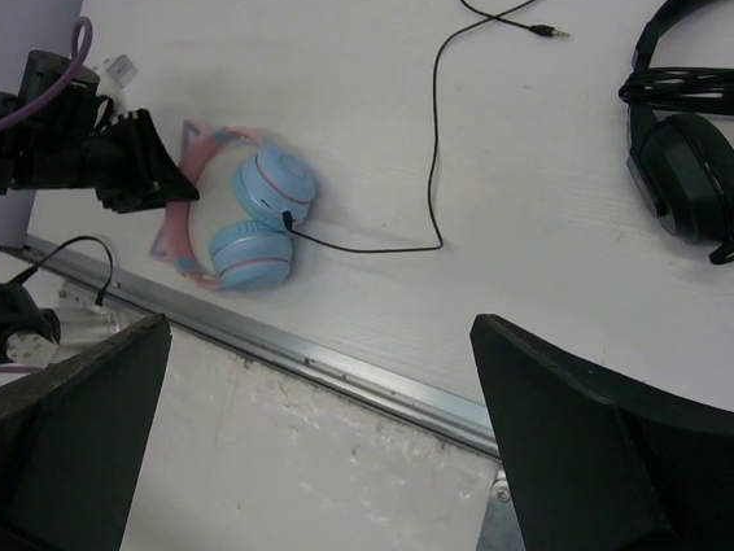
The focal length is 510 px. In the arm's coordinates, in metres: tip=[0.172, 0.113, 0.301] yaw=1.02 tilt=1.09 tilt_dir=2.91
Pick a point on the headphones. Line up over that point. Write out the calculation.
Headphones: pixel (680, 161)
Going straight down, the gripper lands at: (516, 322)
Offset right in the picture ≈ 0.117 m
Offset up in the picture ≈ 0.099 m
Picture right, in the arm's axes = (cos(yaw), sin(yaw)) = (cos(1.02), sin(1.02)) = (0.523, 0.852)
Picture up, in the arm's axes = (-sin(yaw), cos(yaw)) = (-0.852, 0.523)
Move = offset right * picture right + offset up * picture up = 0.117 * (0.523, 0.852) + 0.099 * (-0.852, 0.523) = (-0.023, 0.151) m
Target = tip + move = (0.172, 0.113) + (-0.023, 0.151) = (0.149, 0.264) m
Length of the move = sqrt((-0.023)^2 + 0.151^2) = 0.153 m
Lined up to begin with (within 0.02 m)? 0.153 >= 0.02, so no
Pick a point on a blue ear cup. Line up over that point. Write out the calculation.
Blue ear cup: pixel (250, 253)
Going straight down, the gripper lands at: (516, 322)
Offset right in the picture ≈ -0.224 m
Offset up in the picture ≈ 0.067 m
Picture right, in the arm's axes = (cos(yaw), sin(yaw)) = (cos(1.02), sin(1.02)) = (0.523, 0.852)
Picture up, in the arm's axes = (-sin(yaw), cos(yaw)) = (-0.852, 0.523)
Move = offset right * picture right + offset up * picture up = -0.224 * (0.523, 0.852) + 0.067 * (-0.852, 0.523) = (-0.174, -0.156) m
Target = tip + move = (0.172, 0.113) + (-0.174, -0.156) = (-0.002, -0.043) m
Length of the move = sqrt((-0.174)^2 + (-0.156)^2) = 0.234 m
Lined up to begin with (within 0.02 m)? 0.234 >= 0.02, so no
